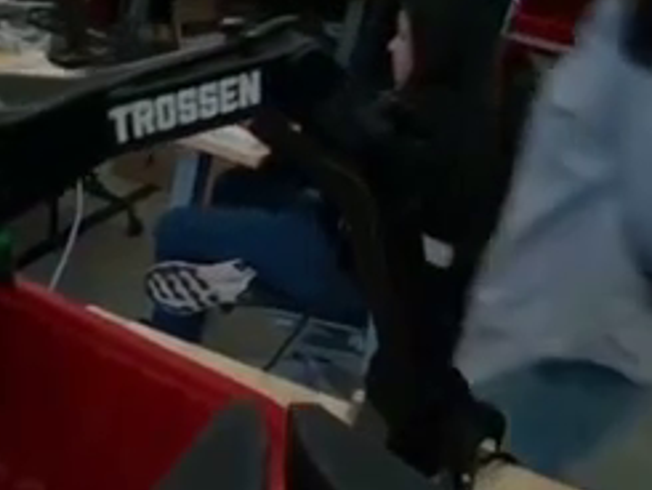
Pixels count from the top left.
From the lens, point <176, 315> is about 78.8 in away.
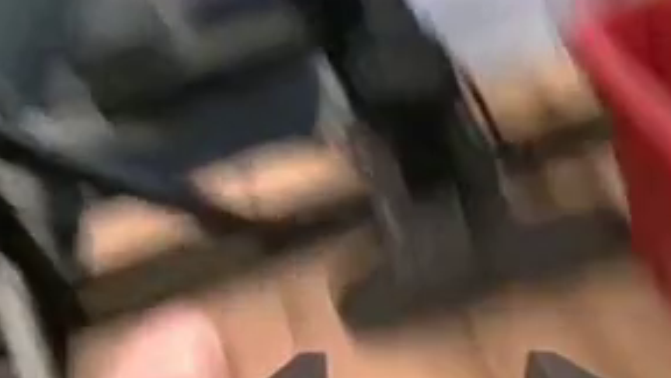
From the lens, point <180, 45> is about 38.4 in away.
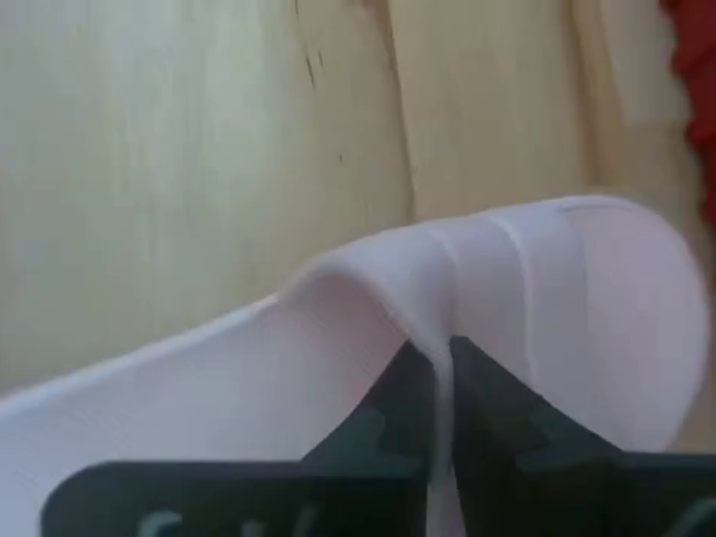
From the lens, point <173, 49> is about 6.0 in away.
